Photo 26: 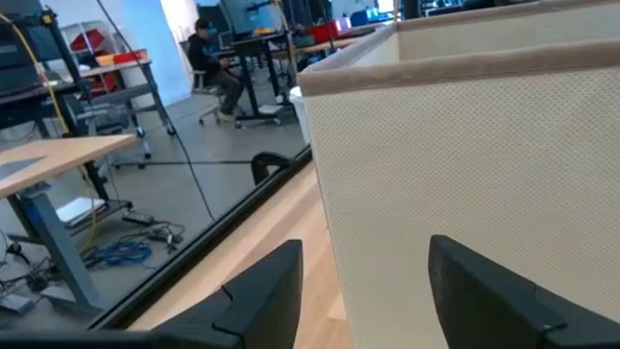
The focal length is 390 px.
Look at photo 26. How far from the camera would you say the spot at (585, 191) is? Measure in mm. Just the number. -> 141
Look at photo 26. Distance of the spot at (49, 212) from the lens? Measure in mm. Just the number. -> 1700
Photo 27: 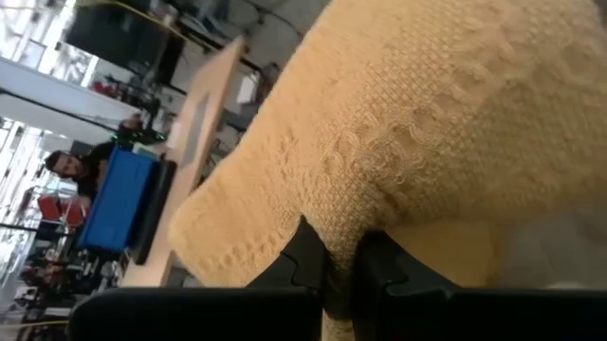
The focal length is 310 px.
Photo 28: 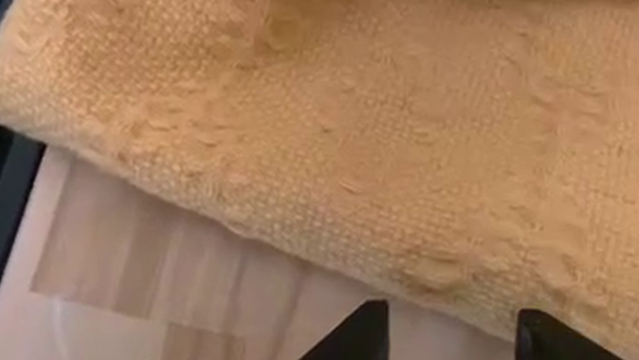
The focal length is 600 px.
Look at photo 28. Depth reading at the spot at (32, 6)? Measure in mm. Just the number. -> 119
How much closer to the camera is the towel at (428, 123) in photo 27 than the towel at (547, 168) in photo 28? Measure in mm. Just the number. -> 34
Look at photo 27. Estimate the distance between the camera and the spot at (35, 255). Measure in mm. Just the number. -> 2939
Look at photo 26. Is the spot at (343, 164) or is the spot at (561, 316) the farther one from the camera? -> spot at (343, 164)
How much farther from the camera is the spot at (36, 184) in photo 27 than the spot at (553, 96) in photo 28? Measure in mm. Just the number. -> 2815
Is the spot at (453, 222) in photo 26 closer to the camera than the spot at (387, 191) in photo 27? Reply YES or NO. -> NO
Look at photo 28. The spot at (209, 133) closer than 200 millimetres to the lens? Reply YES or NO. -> YES
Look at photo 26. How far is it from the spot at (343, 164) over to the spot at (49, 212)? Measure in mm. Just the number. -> 1895
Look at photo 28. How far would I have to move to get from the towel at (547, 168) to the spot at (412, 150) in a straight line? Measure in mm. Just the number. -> 28
